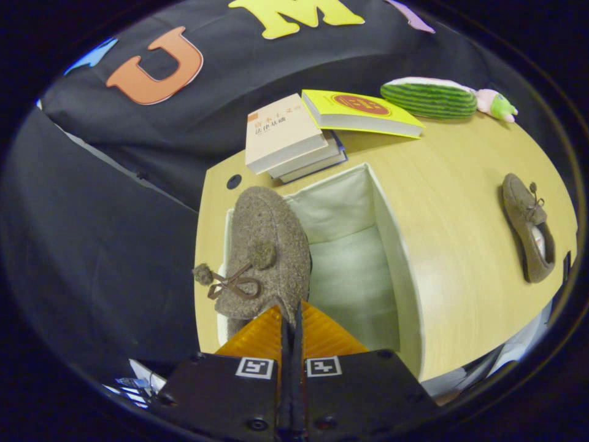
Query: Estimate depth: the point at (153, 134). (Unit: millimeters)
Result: That's 525 mm.
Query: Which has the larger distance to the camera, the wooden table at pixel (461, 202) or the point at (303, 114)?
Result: The point at (303, 114) is further.
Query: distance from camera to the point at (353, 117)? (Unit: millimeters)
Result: 326 mm.
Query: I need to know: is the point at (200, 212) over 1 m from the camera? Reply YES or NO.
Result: NO.
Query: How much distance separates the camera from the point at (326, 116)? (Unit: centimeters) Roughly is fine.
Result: The depth is 32 cm.
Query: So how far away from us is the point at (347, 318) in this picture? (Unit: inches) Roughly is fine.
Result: Close to 11 in.
